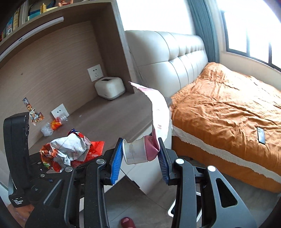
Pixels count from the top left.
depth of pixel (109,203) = 72.7 cm
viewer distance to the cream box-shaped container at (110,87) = 49.8 cm
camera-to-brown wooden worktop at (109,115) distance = 43.2 cm
